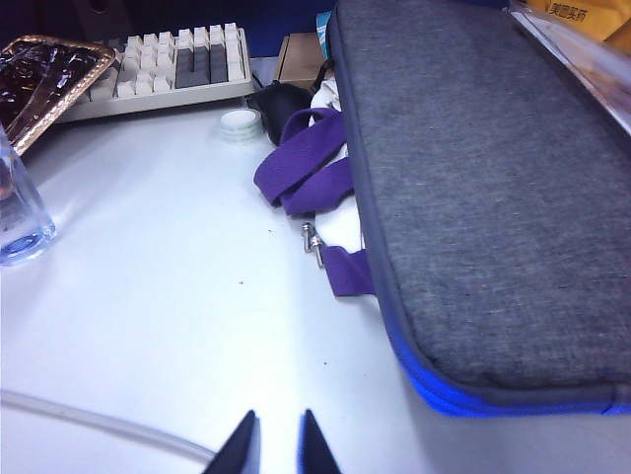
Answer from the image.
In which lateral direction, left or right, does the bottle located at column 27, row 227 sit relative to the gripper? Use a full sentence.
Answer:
In the photo, the bottle located at column 27, row 227 is found to the left of the gripper.
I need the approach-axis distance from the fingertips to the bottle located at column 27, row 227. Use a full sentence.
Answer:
Ignoring sideways offset, the bottle located at column 27, row 227 is ahead of the fingertips along the gripper's pointing direction by 20.9cm.
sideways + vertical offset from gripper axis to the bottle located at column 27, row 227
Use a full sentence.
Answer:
The sideways and vertical offset from the gripper's axis to the bottle located at column 27, row 227 is 20.4cm left and 8.1cm down.
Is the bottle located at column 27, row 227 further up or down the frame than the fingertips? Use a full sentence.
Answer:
The bottle located at column 27, row 227 is further up in the frame.
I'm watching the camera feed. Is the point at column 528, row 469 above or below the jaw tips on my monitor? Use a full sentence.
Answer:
In the image, the point at column 528, row 469 is below the jaw tips.
